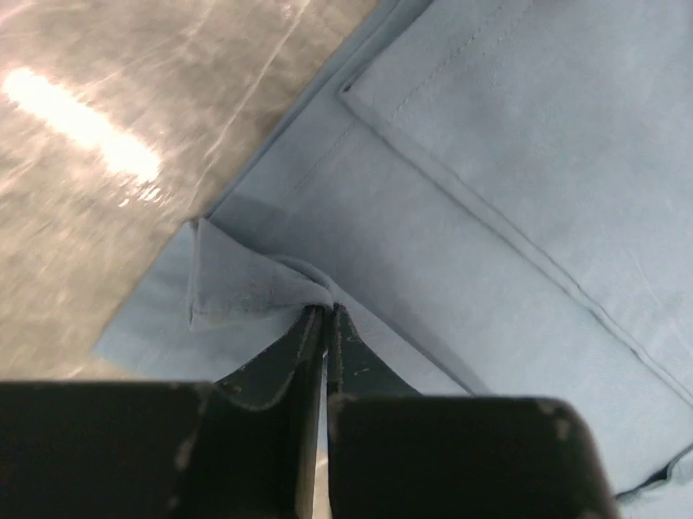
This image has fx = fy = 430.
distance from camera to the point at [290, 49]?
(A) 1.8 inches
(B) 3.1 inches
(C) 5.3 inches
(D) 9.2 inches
C

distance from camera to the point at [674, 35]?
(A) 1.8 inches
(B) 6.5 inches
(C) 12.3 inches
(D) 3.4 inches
B

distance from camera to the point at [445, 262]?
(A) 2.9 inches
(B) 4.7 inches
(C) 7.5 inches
C

